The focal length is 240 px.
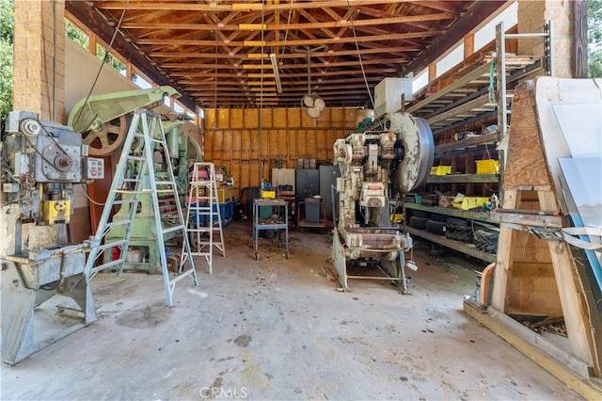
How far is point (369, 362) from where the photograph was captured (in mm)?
1823

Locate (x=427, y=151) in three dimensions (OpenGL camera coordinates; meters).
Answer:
(1.45, 0.57, -2.80)

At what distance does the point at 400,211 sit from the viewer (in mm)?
6172

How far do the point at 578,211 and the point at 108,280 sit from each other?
4.89 metres

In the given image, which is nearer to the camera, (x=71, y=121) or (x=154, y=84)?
(x=71, y=121)

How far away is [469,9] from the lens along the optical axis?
15.0 feet

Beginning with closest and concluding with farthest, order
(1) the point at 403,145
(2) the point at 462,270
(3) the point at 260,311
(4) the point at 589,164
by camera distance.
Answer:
(4) the point at 589,164 < (3) the point at 260,311 < (1) the point at 403,145 < (2) the point at 462,270

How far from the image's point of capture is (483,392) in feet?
5.11

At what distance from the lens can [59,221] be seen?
2.17m

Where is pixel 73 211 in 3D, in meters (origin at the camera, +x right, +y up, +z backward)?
(-3.62, -0.17, -3.89)

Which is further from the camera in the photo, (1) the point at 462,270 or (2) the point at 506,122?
(1) the point at 462,270

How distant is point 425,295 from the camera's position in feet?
9.98

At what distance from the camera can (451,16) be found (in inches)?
190

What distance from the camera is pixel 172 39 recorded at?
18.5ft

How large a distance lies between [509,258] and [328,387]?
1.89 m

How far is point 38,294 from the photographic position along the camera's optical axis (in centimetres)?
219

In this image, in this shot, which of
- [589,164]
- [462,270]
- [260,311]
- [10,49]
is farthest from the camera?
[10,49]

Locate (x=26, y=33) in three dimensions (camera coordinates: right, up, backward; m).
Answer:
(-3.53, 2.15, -3.14)

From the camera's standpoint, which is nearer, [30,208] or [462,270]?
[30,208]

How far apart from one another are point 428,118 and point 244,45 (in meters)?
4.38

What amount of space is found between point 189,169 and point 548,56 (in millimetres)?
6213

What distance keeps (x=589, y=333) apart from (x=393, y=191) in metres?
2.27

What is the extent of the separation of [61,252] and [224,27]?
5.11 meters
